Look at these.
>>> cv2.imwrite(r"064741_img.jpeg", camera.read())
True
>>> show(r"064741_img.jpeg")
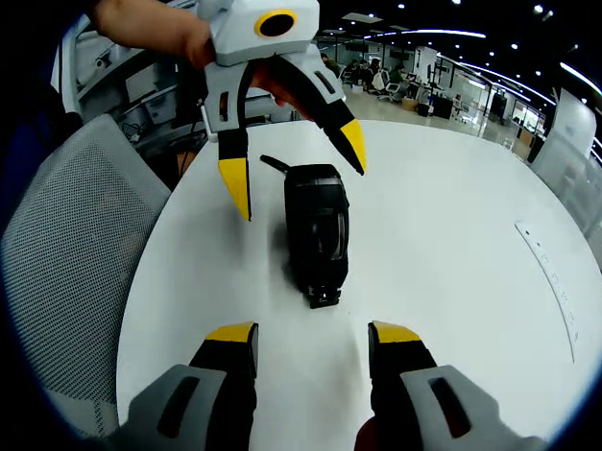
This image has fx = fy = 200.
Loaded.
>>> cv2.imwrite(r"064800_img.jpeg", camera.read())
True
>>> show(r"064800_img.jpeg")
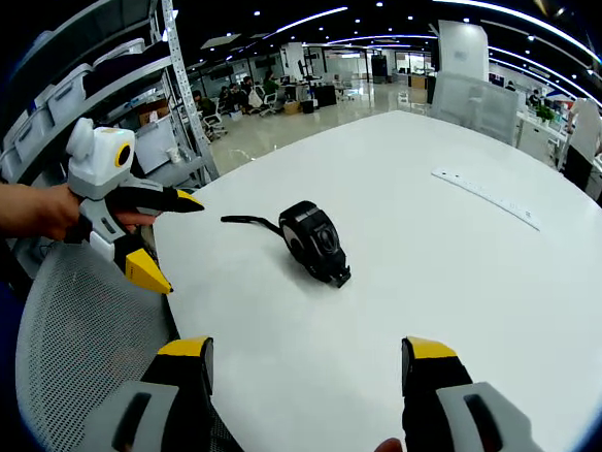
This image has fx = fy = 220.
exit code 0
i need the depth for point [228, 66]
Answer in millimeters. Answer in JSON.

{"result_mm": 5148}

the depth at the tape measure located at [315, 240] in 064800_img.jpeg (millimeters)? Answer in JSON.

{"result_mm": 249}

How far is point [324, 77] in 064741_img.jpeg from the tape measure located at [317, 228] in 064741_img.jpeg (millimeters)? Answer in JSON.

{"result_mm": 115}

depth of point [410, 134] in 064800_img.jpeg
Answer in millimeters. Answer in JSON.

{"result_mm": 652}

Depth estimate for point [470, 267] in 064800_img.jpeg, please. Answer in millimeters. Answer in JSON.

{"result_mm": 241}

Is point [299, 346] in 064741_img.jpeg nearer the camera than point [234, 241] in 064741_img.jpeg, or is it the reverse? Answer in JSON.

{"result": "point [299, 346] in 064741_img.jpeg"}

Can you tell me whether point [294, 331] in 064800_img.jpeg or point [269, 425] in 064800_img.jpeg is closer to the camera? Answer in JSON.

{"result": "point [269, 425] in 064800_img.jpeg"}

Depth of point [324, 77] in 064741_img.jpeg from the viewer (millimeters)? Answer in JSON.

{"result_mm": 124}

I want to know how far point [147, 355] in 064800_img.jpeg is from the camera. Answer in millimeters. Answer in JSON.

{"result_mm": 187}

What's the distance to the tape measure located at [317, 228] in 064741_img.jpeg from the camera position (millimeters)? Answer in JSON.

{"result_mm": 135}

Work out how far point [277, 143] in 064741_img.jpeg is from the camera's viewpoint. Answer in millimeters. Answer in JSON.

{"result_mm": 388}

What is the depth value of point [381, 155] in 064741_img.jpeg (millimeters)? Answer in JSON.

{"result_mm": 340}

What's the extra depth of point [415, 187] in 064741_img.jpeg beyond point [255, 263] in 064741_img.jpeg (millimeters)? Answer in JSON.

{"result_mm": 79}

